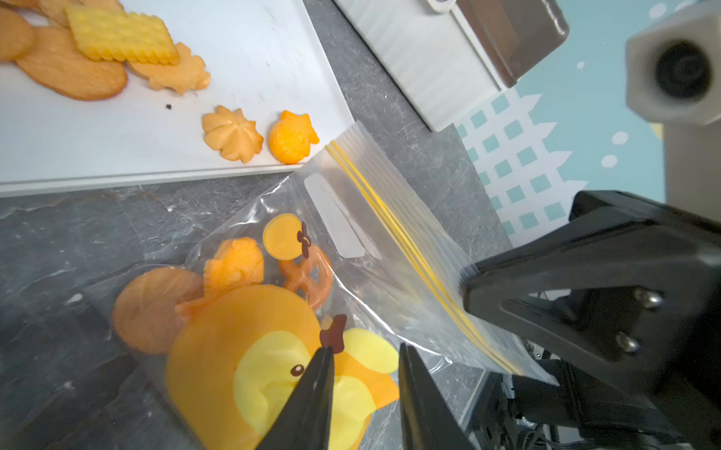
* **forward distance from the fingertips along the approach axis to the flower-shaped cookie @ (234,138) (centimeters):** 12.9
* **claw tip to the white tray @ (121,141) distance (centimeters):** 17.8
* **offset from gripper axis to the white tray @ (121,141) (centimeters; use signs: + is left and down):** (+14.3, -5.9)
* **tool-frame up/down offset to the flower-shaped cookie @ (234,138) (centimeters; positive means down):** -5.4
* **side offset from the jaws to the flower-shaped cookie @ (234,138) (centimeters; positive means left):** +9.6
